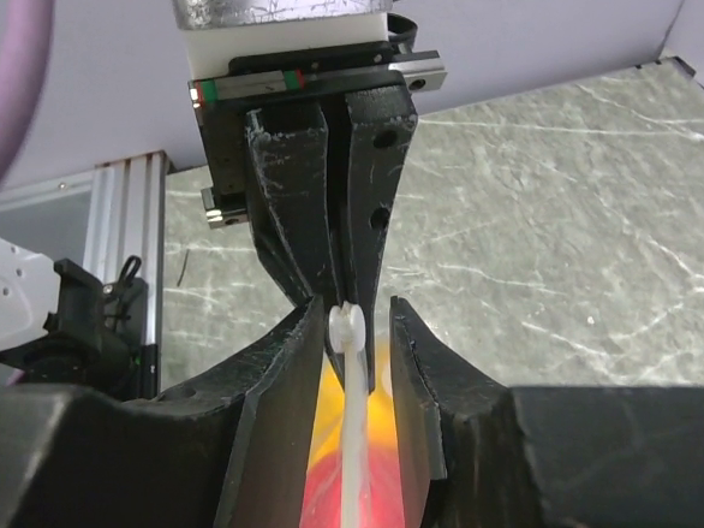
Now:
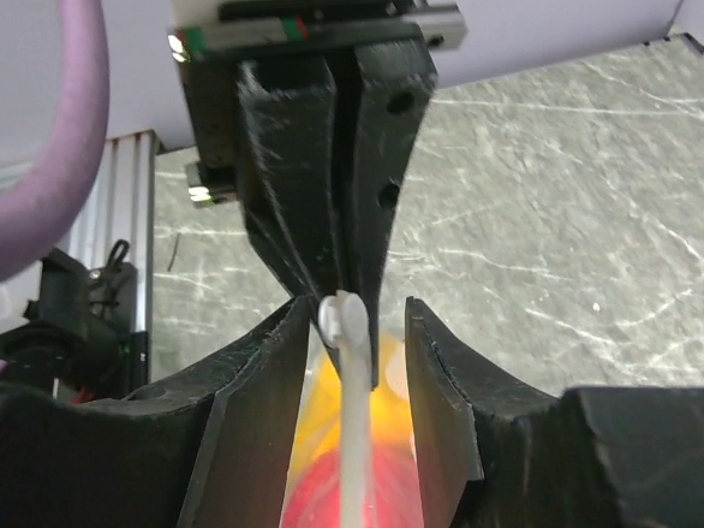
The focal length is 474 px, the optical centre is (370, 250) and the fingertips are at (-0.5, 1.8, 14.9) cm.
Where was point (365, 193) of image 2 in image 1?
[358, 216]
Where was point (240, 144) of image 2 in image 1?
[249, 175]
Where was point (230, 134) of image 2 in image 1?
[239, 166]
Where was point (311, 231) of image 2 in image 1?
[311, 250]
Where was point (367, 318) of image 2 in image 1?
[364, 327]
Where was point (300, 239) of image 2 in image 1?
[302, 258]
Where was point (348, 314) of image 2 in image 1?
[353, 322]
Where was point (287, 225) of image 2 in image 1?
[290, 245]
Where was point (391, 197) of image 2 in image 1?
[381, 220]
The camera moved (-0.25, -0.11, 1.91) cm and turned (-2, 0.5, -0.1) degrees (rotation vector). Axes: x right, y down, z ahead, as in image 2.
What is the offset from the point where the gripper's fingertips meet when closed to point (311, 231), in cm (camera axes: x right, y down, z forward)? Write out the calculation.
In image 1: (311, 250)
Lens distortion: small
Without the rotation = (311, 250) rotated by (2, -0.5, 0.1) degrees = (307, 233)
Parallax in x = 307 - 311 = -4 px, too small to triangulate
Depth by eye ≈ 14.6 cm
Right of the camera = (x - centre x) · depth / focal length = (311 - 370) · 14.6 / 474 = -1.8 cm
Down from the camera = (y - centre y) · depth / focal length = (231 - 250) · 14.6 / 474 = -0.6 cm
From the fingertips = (right, down, depth) - fingertips = (-1.8, -0.6, 14.6) - (-0.5, 1.8, 14.9) = (-1.3, -2.4, -0.3) cm
Between the fingers? no
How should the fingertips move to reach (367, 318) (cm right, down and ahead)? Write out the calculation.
In image 1: (364, 327)
Lens distortion: small
Without the rotation = (364, 327) rotated by (2, -0.5, 0.1) degrees = (360, 310)
Parallax in y = 310 - 318 = -8 px, too small to triangulate
Depth by eye ≈ 16.4 cm
Right of the camera = (x - centre x) · depth / focal length = (367 - 370) · 16.4 / 474 = -0.1 cm
Down from the camera = (y - centre y) · depth / focal length = (318 - 250) · 16.4 / 474 = 2.4 cm
From the fingertips = (right, down, depth) - fingertips = (-0.1, 2.4, 16.4) - (-0.5, 1.8, 14.9) = (0.4, 0.6, 1.5) cm
Between the fingers? maybe
